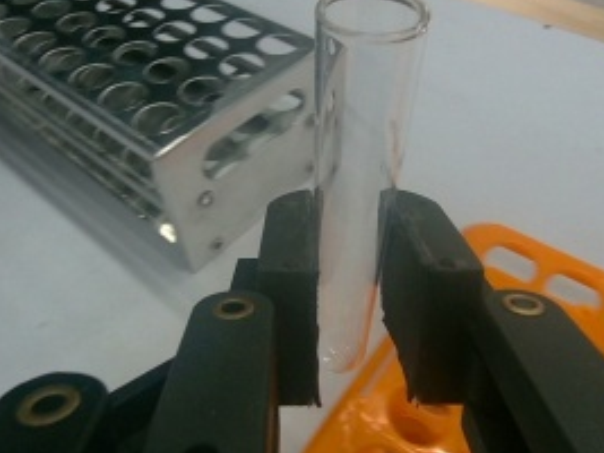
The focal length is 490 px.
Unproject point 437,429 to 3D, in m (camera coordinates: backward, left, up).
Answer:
(-0.139, -0.039, -0.058)

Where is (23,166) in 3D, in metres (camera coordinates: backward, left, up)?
(-0.291, 0.162, 0.035)

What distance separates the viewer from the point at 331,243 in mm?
91

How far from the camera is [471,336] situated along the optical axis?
0.250ft

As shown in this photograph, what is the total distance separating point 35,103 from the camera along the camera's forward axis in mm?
253

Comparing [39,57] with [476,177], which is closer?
[39,57]

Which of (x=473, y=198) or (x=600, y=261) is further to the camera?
(x=473, y=198)

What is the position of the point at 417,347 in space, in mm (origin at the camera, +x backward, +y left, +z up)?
(-79, -19, -20)

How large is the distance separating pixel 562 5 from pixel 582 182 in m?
0.25

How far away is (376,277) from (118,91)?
6.26 inches

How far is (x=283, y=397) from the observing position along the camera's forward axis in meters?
0.08

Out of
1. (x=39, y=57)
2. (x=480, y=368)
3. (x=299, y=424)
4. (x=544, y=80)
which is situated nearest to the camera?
(x=480, y=368)

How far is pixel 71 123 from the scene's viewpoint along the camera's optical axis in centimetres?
23.8

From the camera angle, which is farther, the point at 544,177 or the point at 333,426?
the point at 544,177

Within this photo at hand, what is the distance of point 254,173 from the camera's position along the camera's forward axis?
23.3 centimetres

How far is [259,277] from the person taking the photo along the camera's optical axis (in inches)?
3.09

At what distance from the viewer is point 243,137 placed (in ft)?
0.75

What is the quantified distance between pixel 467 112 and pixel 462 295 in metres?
0.26

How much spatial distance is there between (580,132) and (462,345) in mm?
268

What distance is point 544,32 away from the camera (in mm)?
367

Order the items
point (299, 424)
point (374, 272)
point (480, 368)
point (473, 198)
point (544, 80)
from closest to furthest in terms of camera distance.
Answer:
point (480, 368), point (374, 272), point (299, 424), point (473, 198), point (544, 80)

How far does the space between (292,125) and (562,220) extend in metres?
0.14

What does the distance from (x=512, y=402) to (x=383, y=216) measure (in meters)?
0.04
